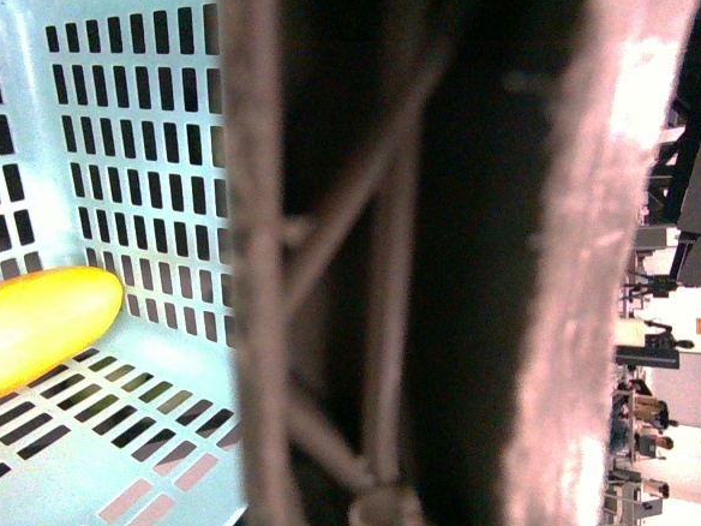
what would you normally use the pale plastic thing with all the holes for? holding or carrying stuff
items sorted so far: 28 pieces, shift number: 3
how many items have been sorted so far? 28 pieces
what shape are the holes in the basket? small rectangles
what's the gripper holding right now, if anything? nothing that i can see
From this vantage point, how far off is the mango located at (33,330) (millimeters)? 244
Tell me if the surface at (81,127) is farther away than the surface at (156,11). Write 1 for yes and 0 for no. 1
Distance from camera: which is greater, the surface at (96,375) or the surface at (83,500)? surface at (96,375)
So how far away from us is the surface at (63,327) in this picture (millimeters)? 257
